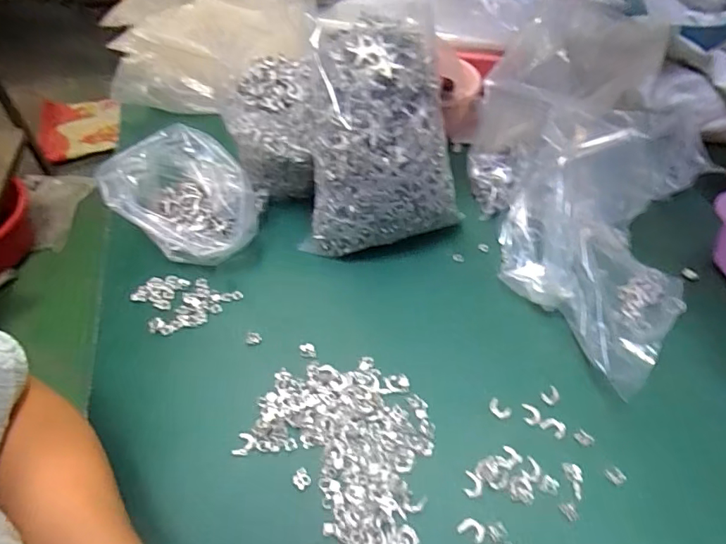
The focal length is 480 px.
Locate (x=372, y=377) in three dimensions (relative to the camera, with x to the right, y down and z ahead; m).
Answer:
(0.010, 0.099, 0.452)

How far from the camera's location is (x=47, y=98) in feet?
6.895

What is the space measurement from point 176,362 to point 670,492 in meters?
0.446

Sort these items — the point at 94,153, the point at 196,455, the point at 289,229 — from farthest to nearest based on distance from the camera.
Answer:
the point at 94,153 > the point at 289,229 > the point at 196,455

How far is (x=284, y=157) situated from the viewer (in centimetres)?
52.1

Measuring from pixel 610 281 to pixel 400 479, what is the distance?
1.058 ft

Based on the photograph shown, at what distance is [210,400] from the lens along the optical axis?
436 mm

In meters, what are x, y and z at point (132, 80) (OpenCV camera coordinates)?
(-0.348, -0.290, 0.747)

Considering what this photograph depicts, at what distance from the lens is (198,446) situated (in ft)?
1.334

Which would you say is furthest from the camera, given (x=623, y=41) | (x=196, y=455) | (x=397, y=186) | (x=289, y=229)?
(x=623, y=41)

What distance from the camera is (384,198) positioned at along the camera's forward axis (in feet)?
1.579

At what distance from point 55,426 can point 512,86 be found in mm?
546

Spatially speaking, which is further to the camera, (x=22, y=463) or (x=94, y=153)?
(x=94, y=153)

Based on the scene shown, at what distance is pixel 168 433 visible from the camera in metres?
0.414

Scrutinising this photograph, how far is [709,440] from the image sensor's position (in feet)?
1.353

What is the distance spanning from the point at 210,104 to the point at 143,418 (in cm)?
48.2

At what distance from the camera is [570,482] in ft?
1.266

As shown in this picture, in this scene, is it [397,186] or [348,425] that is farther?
[397,186]

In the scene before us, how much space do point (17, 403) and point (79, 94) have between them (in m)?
2.166

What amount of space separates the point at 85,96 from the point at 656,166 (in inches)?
88.26

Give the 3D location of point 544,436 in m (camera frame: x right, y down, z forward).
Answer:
(0.161, 0.145, 0.416)

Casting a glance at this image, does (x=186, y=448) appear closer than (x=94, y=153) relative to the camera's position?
Yes

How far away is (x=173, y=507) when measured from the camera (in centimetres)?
37.6
